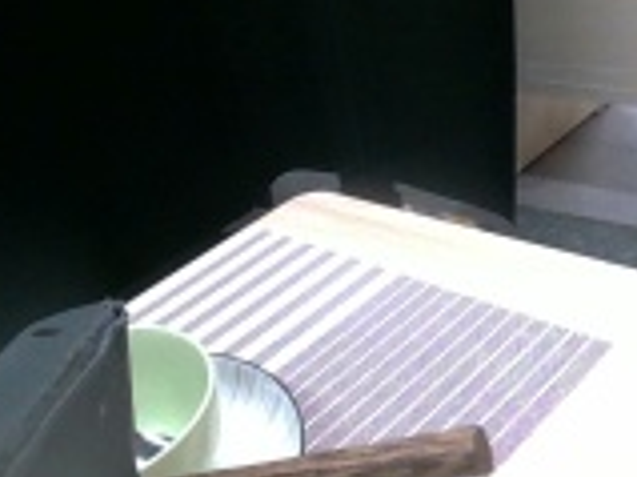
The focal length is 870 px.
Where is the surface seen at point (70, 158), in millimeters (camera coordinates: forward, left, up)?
(1516, 424, 135)

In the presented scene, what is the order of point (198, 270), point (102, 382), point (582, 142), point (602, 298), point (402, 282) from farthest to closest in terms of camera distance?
1. point (582, 142)
2. point (198, 270)
3. point (402, 282)
4. point (602, 298)
5. point (102, 382)

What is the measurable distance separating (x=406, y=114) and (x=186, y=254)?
52.0 centimetres

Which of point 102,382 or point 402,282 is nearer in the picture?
point 102,382

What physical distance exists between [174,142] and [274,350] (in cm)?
121.6

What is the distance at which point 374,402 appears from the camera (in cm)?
45.7

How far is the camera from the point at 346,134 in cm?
176.7

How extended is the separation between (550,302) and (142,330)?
23.2cm

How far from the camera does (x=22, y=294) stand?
4.945 feet

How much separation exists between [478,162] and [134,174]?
2.081 ft

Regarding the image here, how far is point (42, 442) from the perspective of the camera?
7.3 cm

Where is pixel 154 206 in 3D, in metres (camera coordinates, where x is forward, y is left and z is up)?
(1.679, 0.311, 0.058)

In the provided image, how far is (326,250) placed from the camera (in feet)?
1.99

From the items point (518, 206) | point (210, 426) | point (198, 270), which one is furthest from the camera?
point (518, 206)

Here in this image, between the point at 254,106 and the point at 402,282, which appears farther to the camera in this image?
the point at 254,106

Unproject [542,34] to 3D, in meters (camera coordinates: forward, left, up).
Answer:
(1.766, -0.450, 0.406)

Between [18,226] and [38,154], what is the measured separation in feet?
0.41

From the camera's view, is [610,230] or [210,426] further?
[610,230]

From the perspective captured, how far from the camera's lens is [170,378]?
1.398ft

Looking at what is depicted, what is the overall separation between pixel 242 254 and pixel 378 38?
1077mm

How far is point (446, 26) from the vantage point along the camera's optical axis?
1502 mm

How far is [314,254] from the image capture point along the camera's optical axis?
0.61m

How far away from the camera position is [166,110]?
1650mm
